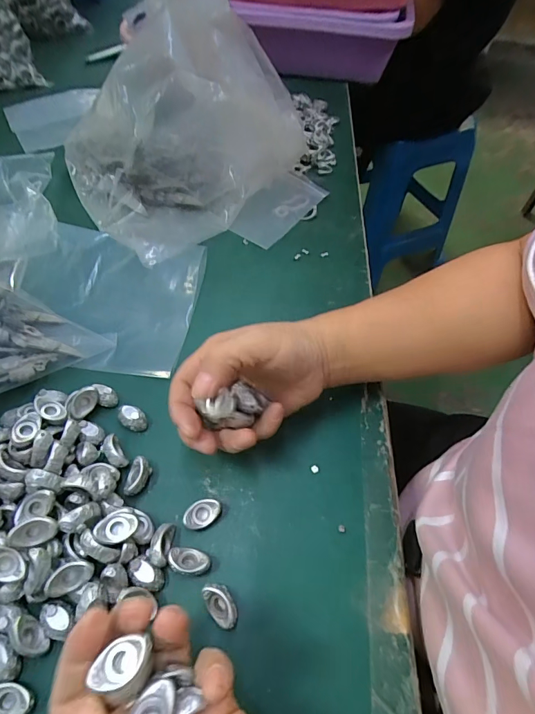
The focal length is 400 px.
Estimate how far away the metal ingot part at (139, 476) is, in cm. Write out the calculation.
Endpoints: (145, 458), (128, 497)
Physical size ≈ 3.1 cm
Apparent size = sqrt((145 - 128)^2 + (497 - 458)^2) = 43 px
Distance from the camera = focal length * physical size / apparent size = 400 * 3.1 / 43 = 28.8 cm
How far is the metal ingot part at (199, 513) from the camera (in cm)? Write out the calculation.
Endpoints: (183, 515), (220, 515)
Physical size ≈ 2.6 cm
Apparent size = 220 - 183 = 37 px
Distance from the camera = focal length * physical size / apparent size = 400 * 2.6 / 37 = 28.1 cm
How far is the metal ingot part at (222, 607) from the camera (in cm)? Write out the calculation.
Endpoints: (213, 584), (230, 630)
Physical size ≈ 3.1 cm
Apparent size = sqrt((230 - 213)^2 + (630 - 584)^2) = 49 px
Distance from the camera = focal length * physical size / apparent size = 400 * 3.1 / 49 = 25.3 cm
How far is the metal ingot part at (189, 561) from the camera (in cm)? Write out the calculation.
Endpoints: (167, 559), (211, 564)
Physical size ≈ 2.9 cm
Apparent size = sqrt((211 - 167)^2 + (564 - 559)^2) = 44 px
Distance from the camera = focal length * physical size / apparent size = 400 * 2.9 / 44 = 26.4 cm
